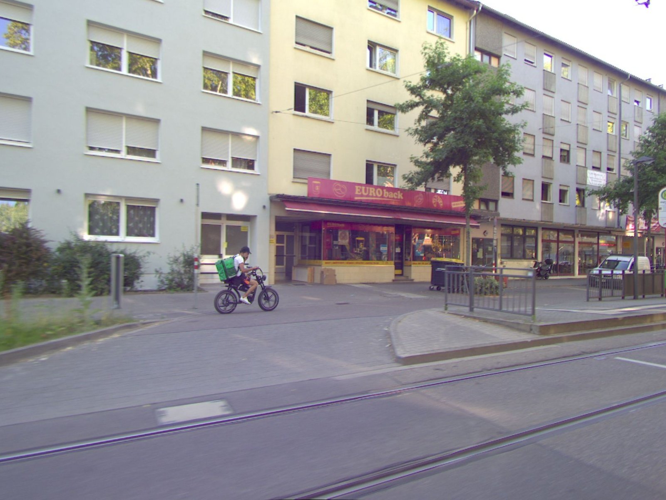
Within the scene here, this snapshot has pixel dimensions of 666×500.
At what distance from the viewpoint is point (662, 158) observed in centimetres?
2475

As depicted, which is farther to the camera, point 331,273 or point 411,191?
point 411,191

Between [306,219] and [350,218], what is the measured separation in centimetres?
250

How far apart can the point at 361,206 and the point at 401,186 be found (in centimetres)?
274

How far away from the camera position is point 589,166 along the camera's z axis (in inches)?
1207

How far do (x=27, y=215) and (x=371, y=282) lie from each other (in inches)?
512

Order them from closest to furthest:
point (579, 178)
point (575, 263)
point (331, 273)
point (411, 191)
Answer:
point (331, 273)
point (411, 191)
point (579, 178)
point (575, 263)

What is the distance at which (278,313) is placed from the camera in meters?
8.84

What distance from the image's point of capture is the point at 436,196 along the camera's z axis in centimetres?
2139

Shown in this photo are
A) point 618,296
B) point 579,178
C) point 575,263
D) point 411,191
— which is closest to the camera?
point 618,296

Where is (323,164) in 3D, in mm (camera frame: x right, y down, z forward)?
(-453, -3750, 18766)

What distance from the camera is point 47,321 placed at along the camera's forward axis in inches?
256

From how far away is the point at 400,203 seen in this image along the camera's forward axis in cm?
1967

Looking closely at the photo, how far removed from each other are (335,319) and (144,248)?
9.26 m

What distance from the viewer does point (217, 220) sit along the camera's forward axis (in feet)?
54.9

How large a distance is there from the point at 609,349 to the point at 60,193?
1520 centimetres

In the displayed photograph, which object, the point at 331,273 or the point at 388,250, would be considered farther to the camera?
the point at 388,250

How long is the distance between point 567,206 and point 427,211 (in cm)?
1438

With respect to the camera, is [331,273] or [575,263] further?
[575,263]

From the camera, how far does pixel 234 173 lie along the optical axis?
16.2 metres

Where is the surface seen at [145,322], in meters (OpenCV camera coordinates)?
(-3.48, 1.29, 7.44)

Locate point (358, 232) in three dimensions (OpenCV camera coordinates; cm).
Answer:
(143, -96, 2383)

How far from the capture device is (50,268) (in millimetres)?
11686
